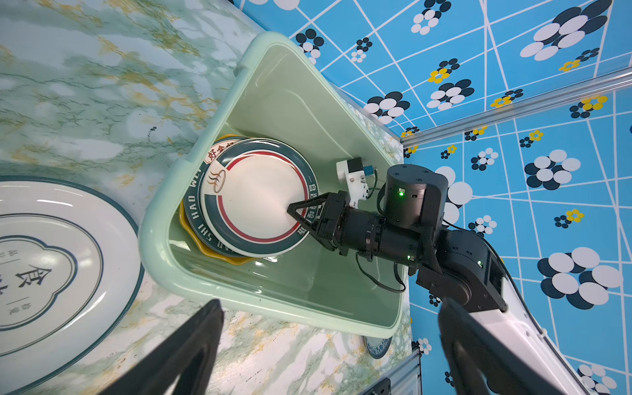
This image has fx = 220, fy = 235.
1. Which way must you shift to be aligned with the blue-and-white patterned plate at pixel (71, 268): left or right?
Left!
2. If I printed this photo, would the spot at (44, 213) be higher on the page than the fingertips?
Yes.
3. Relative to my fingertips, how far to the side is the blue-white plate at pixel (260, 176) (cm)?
Estimate: 10.7 cm left.
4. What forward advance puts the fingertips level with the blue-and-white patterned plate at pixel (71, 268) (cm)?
That'd be 11.1 cm.
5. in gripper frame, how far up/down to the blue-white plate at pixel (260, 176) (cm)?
It's 6.1 cm down.
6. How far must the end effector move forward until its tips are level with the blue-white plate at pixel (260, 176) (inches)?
10.4 in ahead.
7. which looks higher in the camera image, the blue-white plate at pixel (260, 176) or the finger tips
In the camera image, the blue-white plate at pixel (260, 176) appears higher than the finger tips.
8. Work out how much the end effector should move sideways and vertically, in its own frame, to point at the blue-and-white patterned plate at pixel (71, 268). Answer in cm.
Go 27.2 cm left and 9.2 cm down.
